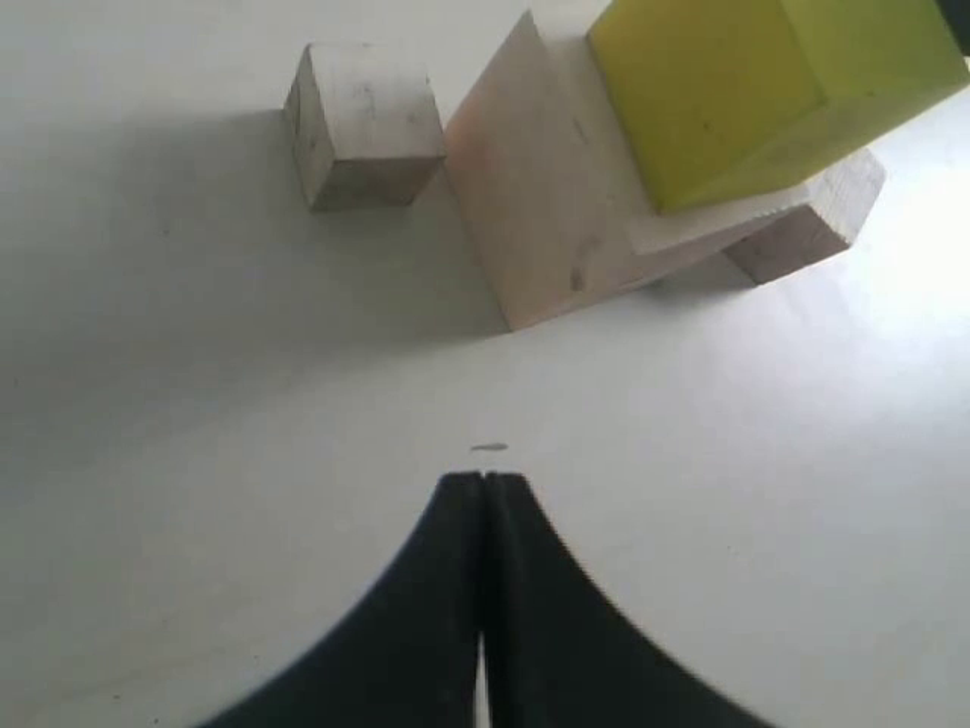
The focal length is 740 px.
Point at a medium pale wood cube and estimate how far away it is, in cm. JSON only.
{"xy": [823, 226], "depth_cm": 29.2}
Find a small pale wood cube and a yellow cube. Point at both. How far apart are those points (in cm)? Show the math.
Small pale wood cube: pixel (361, 109), depth ≈ 23.0 cm
Yellow cube: pixel (738, 97), depth ≈ 17.8 cm
Gap across the image ≈ 9.9 cm
Depth gap = 23.0 - 17.8 = 5.2 cm
Distance = √(gap across the image² + depth gap²) = √(9.9² + 5.2²) = 11.2 cm
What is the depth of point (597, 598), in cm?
8.1
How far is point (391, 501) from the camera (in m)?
0.24
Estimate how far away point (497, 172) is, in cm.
25.2
